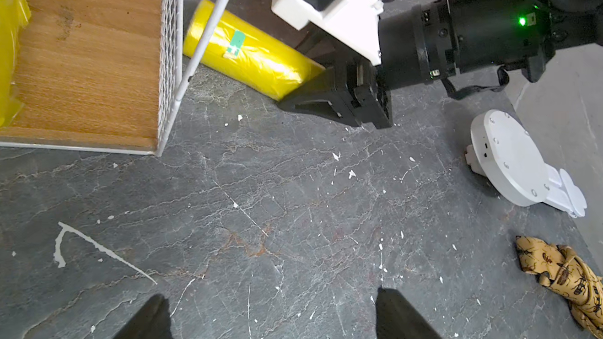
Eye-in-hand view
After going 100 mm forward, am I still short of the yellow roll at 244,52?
yes

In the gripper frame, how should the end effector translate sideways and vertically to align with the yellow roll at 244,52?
Go 2.8 cm left and 2.8 cm up.

